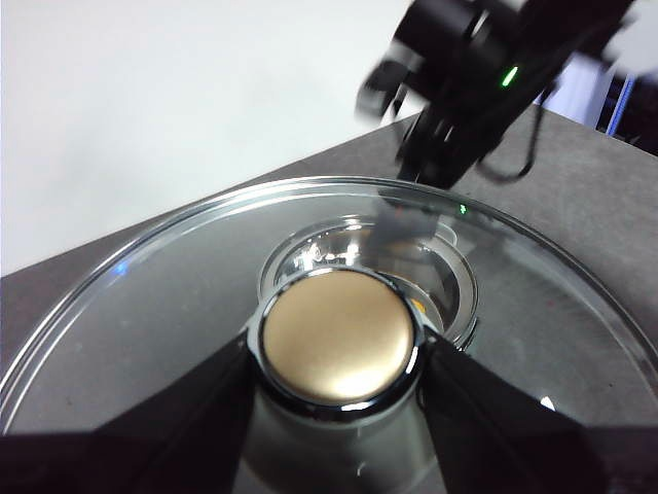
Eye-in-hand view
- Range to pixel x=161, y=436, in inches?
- 3 in
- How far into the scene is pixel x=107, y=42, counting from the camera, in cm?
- 61 cm
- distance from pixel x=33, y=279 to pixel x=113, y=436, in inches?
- 31 in
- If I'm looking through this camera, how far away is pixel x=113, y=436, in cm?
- 7 cm
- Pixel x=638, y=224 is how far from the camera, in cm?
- 76 cm
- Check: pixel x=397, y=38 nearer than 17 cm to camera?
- no
